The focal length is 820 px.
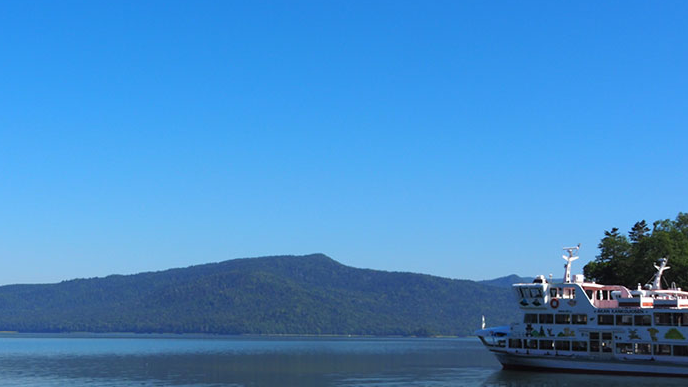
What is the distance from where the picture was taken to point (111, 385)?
234 ft

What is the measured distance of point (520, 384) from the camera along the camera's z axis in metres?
75.3

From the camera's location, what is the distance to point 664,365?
80841 millimetres

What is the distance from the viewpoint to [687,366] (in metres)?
79.6

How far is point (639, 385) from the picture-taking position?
73.9 meters

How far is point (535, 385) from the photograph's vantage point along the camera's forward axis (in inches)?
2912
